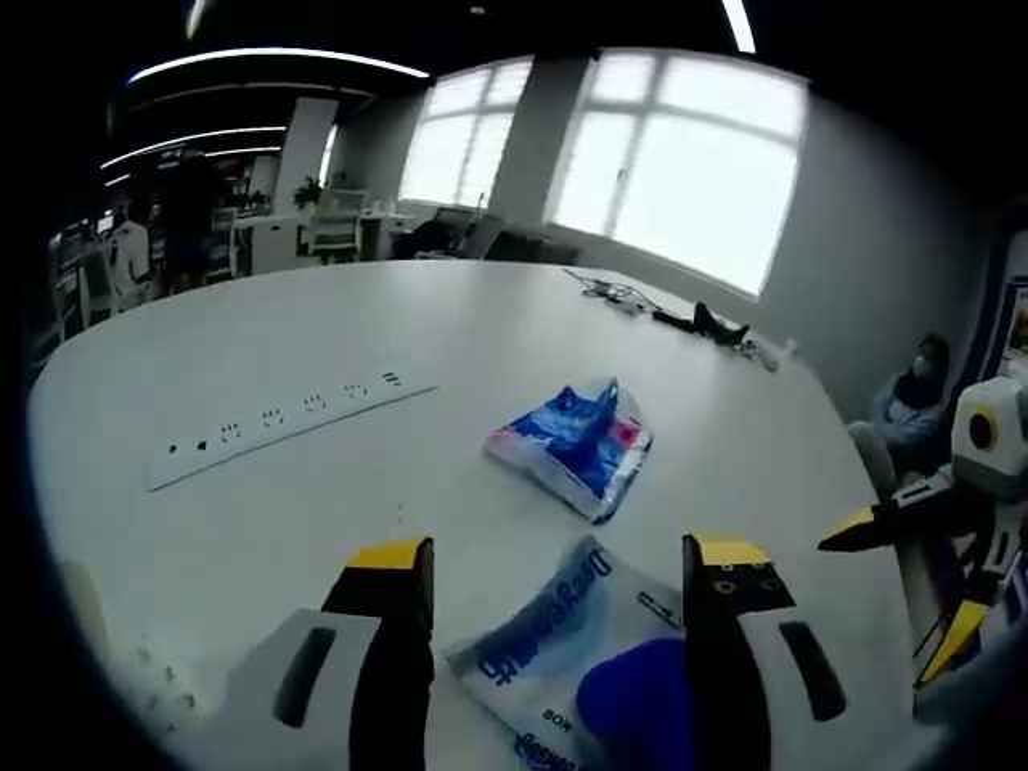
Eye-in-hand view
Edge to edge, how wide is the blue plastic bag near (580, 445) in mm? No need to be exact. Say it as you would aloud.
One hundred three millimetres
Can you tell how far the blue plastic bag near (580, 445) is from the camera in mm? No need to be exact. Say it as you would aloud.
Two hundred fifty-six millimetres
